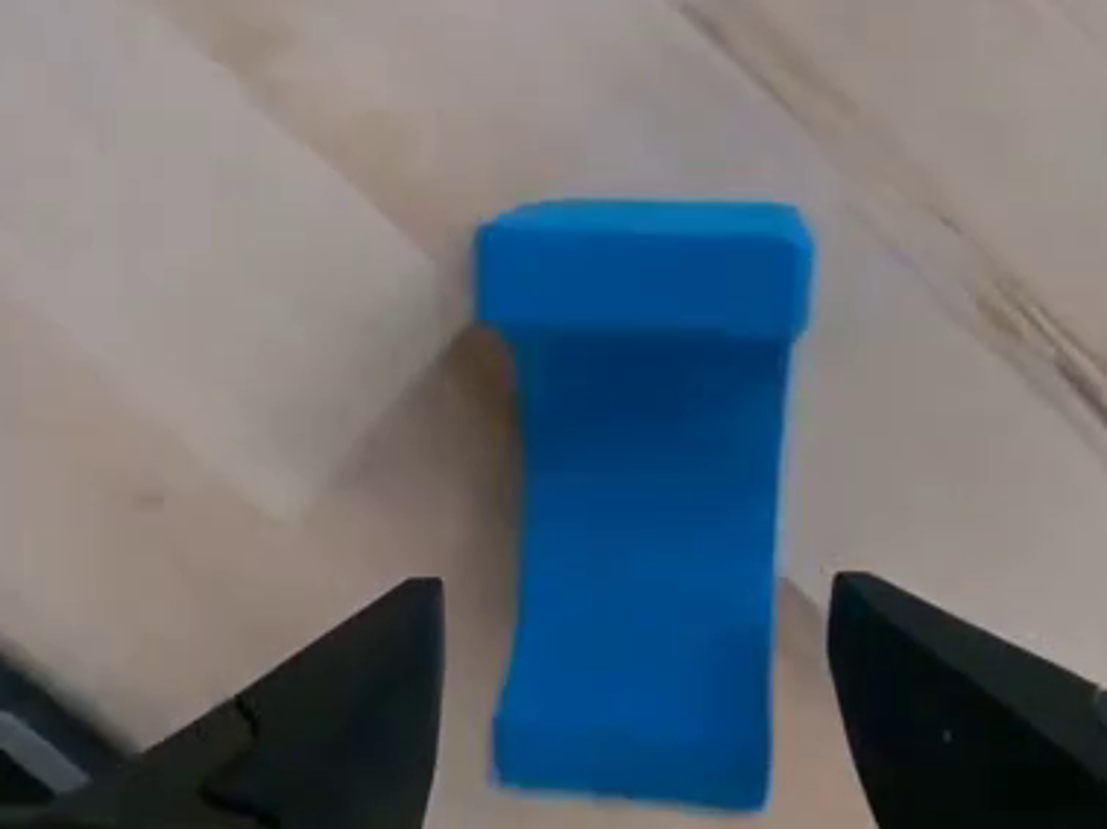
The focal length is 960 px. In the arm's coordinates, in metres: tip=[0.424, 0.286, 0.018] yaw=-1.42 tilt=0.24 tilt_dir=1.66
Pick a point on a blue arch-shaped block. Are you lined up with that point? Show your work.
Blue arch-shaped block: pixel (642, 496)
Where the gripper would land: (649, 613)
Error right in the picture ≈ -0.002 m
Error up in the picture ≈ 0.013 m
Picture right, in the arm's axes = (cos(yaw), sin(yaw)) = (cos(-1.42), sin(-1.42)) = (0.150, -0.989)
Picture up, in the arm's axes = (-sin(yaw), cos(yaw)) = (0.989, 0.150)
Move = error right × picture right + error up × picture up = -0.002 × (0.150, -0.989) + 0.013 × (0.989, 0.150) = (0.013, 0.004) m
Goal = tip + move = (0.424, 0.286) + (0.013, 0.004) = (0.437, 0.290) m
Distance to move = √(0.013² + 0.004²) = 0.014 m
Lined up (within 0.02 m)? 0.014 < 0.02, so yes
